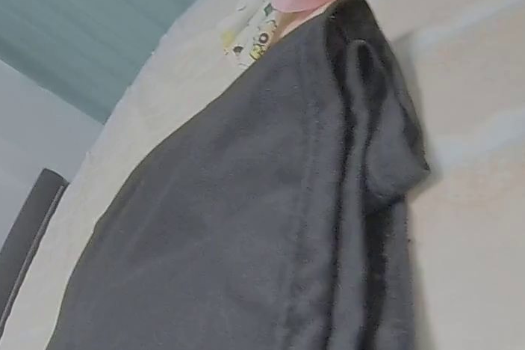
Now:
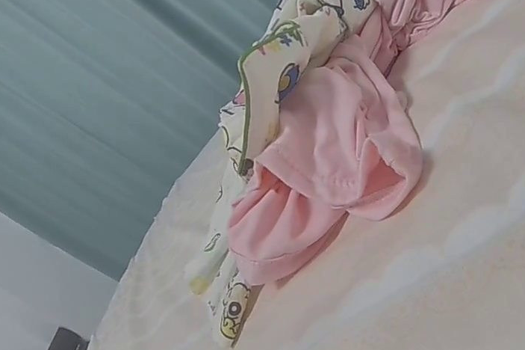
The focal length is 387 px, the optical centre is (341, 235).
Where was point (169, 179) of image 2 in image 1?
[168, 23]
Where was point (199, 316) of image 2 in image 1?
[221, 70]
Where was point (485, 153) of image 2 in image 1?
out of view
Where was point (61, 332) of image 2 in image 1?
[45, 173]
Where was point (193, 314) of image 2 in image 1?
[215, 72]
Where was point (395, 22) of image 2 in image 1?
out of view
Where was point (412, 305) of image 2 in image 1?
out of view
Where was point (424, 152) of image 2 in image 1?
out of view
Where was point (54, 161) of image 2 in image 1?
[52, 0]
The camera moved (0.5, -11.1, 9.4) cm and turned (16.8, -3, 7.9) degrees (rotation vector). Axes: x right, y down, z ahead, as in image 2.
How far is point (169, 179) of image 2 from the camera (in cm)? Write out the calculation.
In image 1: (168, 23)
Lens distortion: too large to triangulate
Depth ≈ 186.0 cm
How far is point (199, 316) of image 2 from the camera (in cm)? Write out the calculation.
In image 1: (221, 70)
Lens distortion: too large to triangulate
Depth ≈ 33.0 cm
